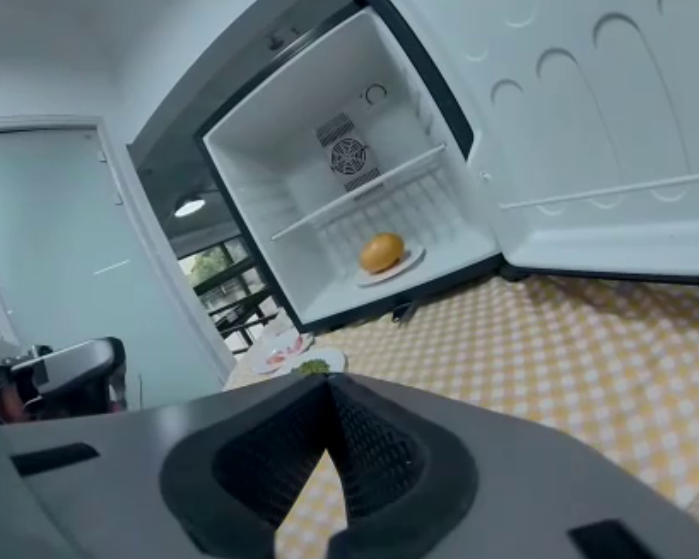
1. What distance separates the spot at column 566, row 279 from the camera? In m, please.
0.287 metres
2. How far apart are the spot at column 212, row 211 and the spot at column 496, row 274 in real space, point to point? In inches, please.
134.8 inches
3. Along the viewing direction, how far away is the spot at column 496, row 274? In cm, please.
40.2 centimetres
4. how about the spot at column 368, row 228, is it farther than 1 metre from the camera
nope
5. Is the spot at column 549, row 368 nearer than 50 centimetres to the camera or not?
yep
